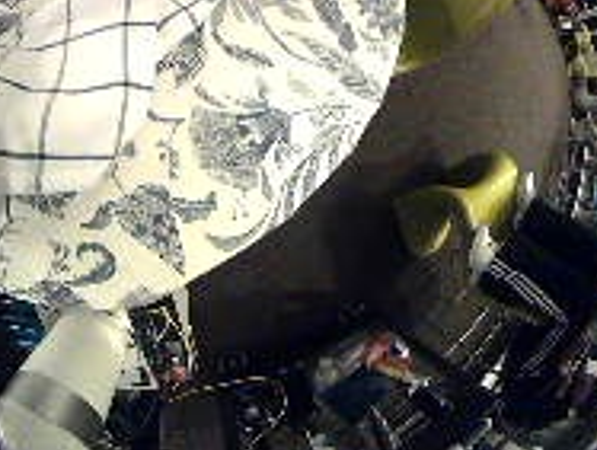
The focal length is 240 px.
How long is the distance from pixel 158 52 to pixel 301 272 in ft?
3.700

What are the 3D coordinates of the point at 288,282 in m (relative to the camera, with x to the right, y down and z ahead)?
(-0.042, 0.279, 1.181)

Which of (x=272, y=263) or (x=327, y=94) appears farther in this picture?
(x=272, y=263)

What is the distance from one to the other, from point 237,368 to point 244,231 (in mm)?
1273

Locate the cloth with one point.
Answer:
(46, 113)

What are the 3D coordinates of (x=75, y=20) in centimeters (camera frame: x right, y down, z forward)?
(-18.3, -15.4, 9.3)

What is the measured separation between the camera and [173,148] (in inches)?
6.80

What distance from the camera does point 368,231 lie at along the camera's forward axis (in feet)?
4.231

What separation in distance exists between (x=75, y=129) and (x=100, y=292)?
15.0 cm

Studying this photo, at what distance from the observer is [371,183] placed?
122.8cm

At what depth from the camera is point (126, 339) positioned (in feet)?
0.790

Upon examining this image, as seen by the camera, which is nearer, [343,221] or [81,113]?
[81,113]

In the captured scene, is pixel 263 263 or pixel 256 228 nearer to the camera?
pixel 256 228

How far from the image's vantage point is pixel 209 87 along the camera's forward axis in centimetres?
16.8

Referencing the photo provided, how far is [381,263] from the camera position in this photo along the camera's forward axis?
1.377 meters

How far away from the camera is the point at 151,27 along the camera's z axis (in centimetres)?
12.2

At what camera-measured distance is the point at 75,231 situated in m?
0.160

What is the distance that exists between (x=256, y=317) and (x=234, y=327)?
11.8 centimetres
